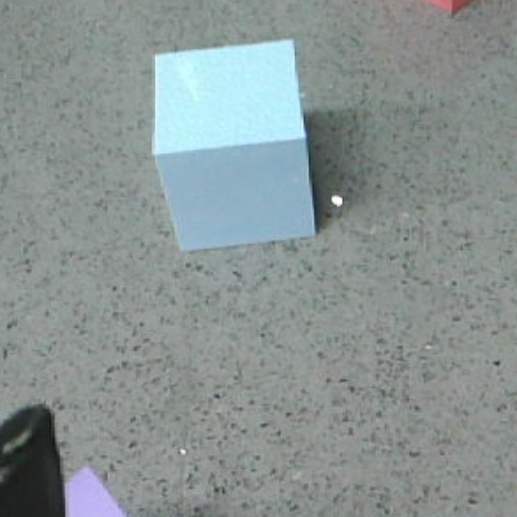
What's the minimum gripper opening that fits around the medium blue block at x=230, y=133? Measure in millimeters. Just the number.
59

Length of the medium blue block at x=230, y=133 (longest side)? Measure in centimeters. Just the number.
8.4

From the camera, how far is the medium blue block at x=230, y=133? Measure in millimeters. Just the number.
338

